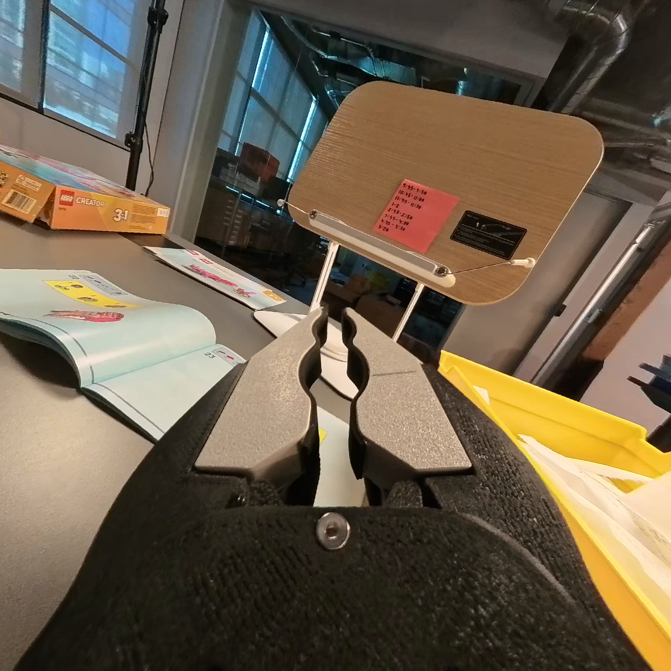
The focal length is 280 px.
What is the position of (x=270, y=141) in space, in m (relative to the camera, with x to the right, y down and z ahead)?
(-1.025, -3.064, 4.451)

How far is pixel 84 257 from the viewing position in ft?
1.189

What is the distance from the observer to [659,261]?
2.011 m

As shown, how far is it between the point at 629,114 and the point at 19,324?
3900 millimetres

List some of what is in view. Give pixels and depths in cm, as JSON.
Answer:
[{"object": "wooden book stand", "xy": [454, 188], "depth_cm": 34.4}, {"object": "pink sticky note", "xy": [413, 214], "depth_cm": 35.6}, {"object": "dark worktable", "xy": [54, 454], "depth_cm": 14.3}, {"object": "orange toy-brick box", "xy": [109, 214], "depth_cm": 46.8}, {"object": "open instruction booklet", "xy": [120, 337], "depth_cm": 21.4}]

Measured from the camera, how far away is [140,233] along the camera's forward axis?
1.851 ft

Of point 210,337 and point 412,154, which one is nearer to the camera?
point 210,337

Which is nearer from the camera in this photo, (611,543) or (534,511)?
(534,511)

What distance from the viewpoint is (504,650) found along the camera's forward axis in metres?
0.038

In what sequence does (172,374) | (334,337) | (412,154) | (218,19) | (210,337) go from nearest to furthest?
(172,374) < (210,337) < (412,154) < (334,337) < (218,19)

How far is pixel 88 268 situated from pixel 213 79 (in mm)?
3664

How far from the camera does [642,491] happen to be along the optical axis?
172 mm

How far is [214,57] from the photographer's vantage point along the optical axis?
276.0cm

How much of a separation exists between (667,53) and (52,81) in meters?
4.655

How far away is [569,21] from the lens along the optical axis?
1.830m

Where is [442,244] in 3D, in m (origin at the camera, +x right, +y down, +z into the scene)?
(0.128, -0.109, 0.337)

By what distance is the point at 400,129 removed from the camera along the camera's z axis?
38.2cm

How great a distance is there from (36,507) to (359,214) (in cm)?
38.9
